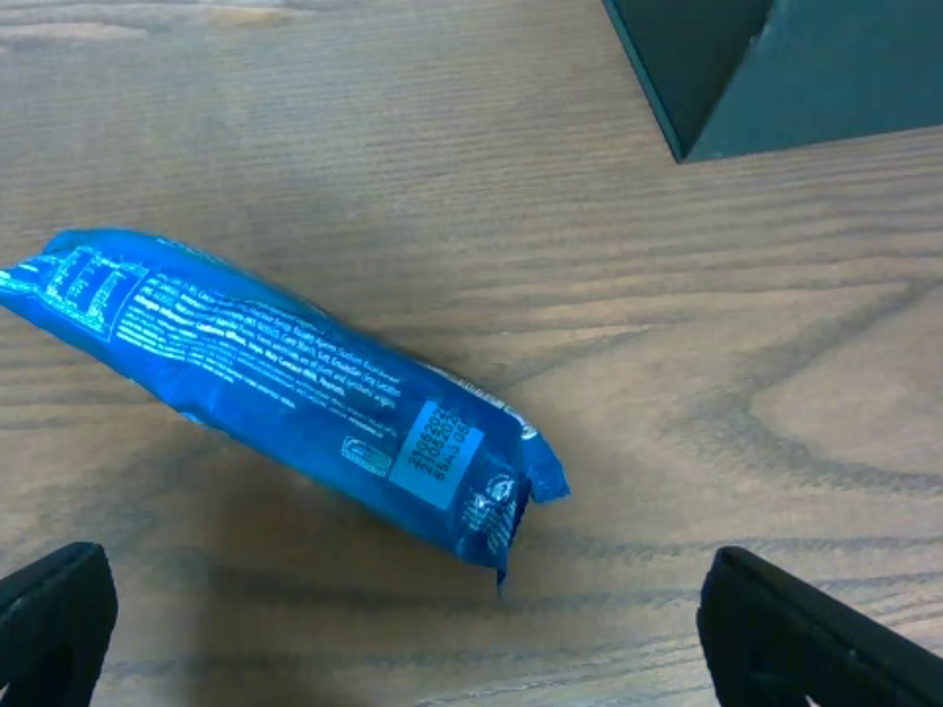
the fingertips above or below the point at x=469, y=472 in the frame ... below
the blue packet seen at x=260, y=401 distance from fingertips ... 9.1 cm
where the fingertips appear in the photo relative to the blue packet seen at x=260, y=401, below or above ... below
